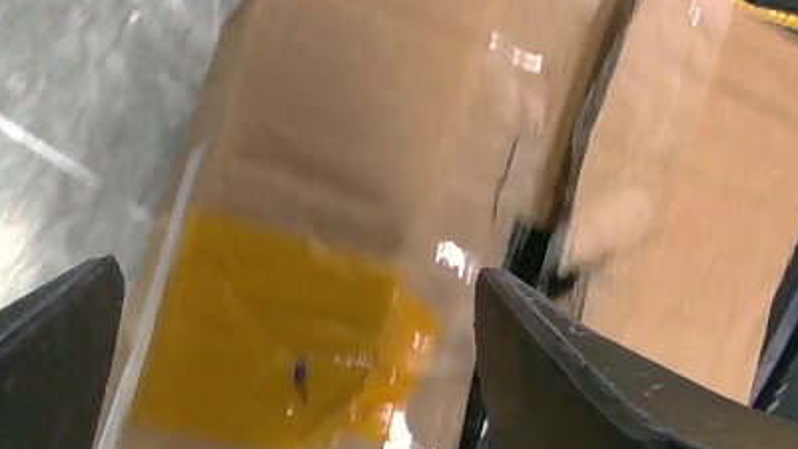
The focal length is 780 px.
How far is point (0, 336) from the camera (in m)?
0.10
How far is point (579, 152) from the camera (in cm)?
19.0
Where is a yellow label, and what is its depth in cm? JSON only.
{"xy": [292, 344], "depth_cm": 17.4}
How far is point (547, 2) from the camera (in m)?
0.19
